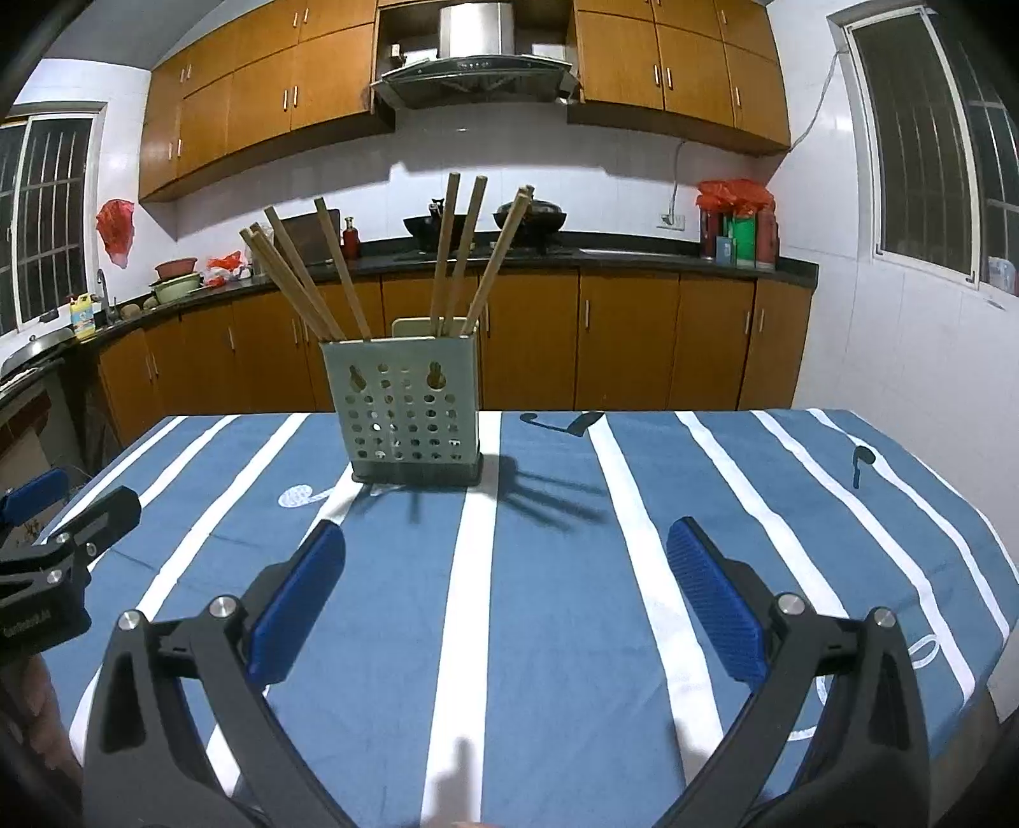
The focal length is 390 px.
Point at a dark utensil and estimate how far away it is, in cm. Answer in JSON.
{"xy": [422, 228], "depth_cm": 147.6}
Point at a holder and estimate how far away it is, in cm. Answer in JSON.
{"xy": [405, 395], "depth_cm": 32.0}
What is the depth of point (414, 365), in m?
0.306
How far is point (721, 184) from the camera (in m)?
1.573
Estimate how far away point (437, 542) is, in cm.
29.1
